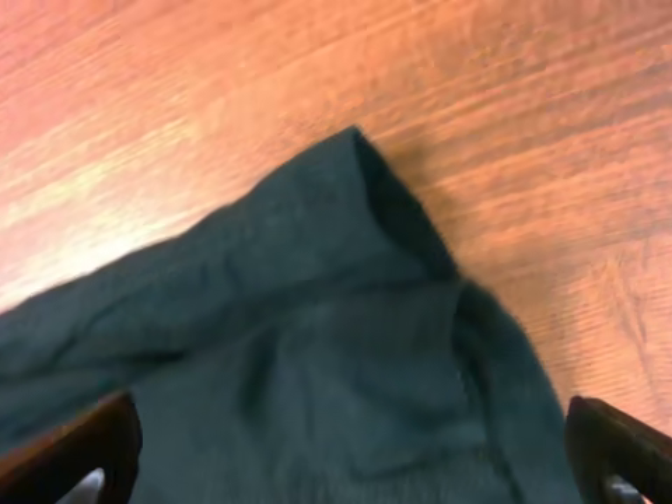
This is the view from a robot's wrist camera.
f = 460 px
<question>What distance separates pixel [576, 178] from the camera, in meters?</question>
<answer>About 0.153 meters</answer>
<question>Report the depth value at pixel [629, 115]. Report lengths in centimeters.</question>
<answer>About 14.9 centimeters</answer>
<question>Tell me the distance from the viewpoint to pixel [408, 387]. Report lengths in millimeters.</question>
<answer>About 168 millimeters</answer>
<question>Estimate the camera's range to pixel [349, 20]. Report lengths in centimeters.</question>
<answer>About 18.6 centimeters</answer>
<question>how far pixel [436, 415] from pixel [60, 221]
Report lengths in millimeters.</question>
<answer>About 200 millimeters</answer>
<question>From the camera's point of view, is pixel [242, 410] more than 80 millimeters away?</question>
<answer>Yes</answer>
